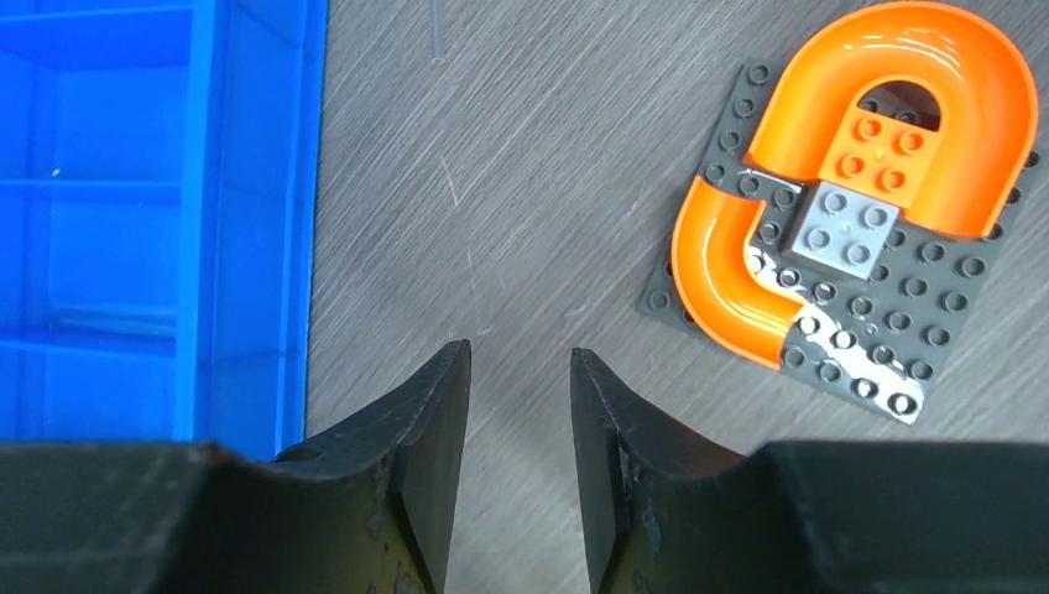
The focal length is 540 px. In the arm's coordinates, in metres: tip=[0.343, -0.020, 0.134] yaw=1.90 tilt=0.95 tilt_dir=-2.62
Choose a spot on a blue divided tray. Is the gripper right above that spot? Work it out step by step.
Blue divided tray: at (162, 92)
Going straight down, the gripper lands at: (583, 342)
Gap right in the image ≈ -0.254 m
Gap up in the image ≈ 0.148 m
Image right, in the arm's axes = (cos(yaw), sin(yaw)) = (cos(1.90), sin(1.90)) = (-0.323, 0.946)
Image up, in the arm's axes = (-sin(yaw), cos(yaw)) = (-0.946, -0.323)
Move = gap right × image right + gap up × image up = -0.254 × (-0.323, 0.946) + 0.148 × (-0.946, -0.323) = (-0.058, -0.288) m
Goal = tip + move = (0.343, -0.020) + (-0.058, -0.288) = (0.285, -0.308) m
Distance to move = √((-0.058)² + (-0.288)²) = 0.294 m
Lined up (within 0.02 m)? 0.294 ≥ 0.02, so no
